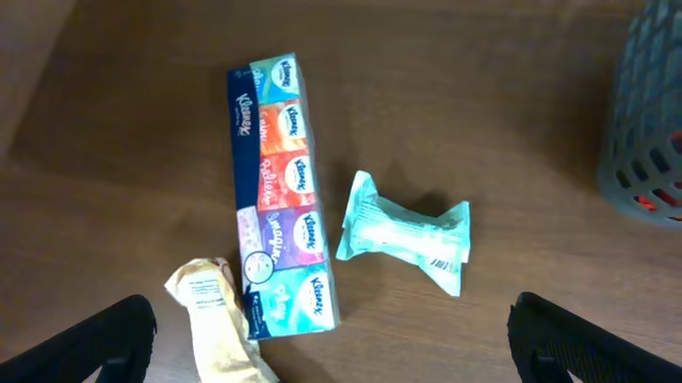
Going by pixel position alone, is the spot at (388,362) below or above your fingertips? Below
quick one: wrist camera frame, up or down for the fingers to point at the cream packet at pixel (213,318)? Down
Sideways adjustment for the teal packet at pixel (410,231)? 5.8 centimetres right
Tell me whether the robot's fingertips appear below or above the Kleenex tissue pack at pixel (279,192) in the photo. Below
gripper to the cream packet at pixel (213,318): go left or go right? Left
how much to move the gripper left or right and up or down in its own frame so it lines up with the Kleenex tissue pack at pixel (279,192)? 5.6 centimetres left / 6.5 centimetres down
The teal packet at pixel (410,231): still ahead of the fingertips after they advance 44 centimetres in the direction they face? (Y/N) N
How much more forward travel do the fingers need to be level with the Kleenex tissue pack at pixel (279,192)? 21.0 centimetres
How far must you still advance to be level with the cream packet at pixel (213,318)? 13.3 centimetres
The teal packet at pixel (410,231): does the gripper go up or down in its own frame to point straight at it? Down
